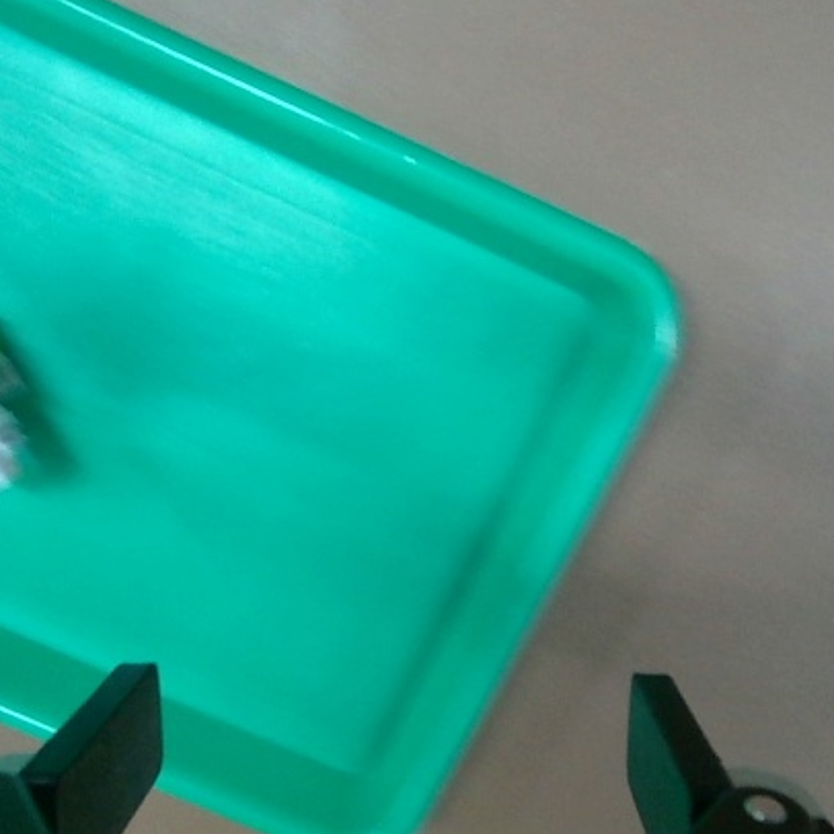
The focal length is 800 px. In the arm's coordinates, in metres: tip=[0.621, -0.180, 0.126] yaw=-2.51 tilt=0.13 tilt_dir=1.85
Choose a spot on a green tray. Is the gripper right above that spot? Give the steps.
Green tray: at (346, 378)
Going straight down, the gripper lands at: (433, 513)
Gap right in the image ~ -0.029 m
Gap up in the image ~ 0.050 m
Image right, in the arm's axes = (cos(yaw), sin(yaw)) = (cos(-2.51), sin(-2.51)) = (-0.807, -0.590)
Image up, in the arm's axes = (-sin(yaw), cos(yaw)) = (0.590, -0.807)
Move = gap right * image right + gap up * image up = -0.029 * (-0.807, -0.590) + 0.050 * (0.590, -0.807) = (0.053, -0.023) m
New position = tip + move = (0.621, -0.180) + (0.053, -0.023) = (0.674, -0.203) m
Length of the move = sqrt(0.053**2 + (-0.023)**2) = 0.058 m
Lined up (within 0.02 m)? 0.058 >= 0.02, so no
